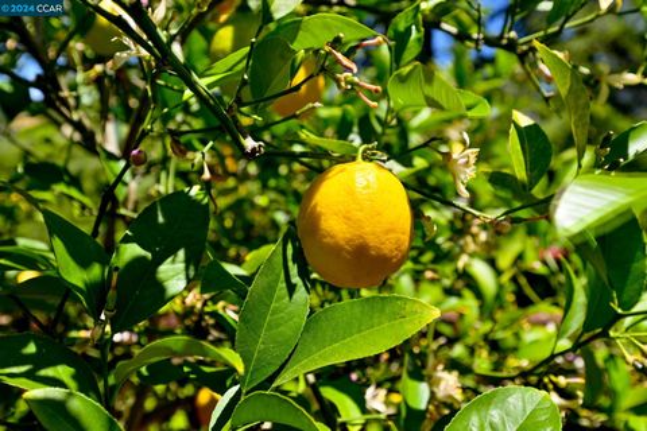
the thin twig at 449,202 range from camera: 65.0 cm.
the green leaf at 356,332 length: 9.2 cm.
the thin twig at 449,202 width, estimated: 0.3 cm.
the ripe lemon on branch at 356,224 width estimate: 6.4 cm.
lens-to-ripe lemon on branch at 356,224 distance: 60.8 cm.
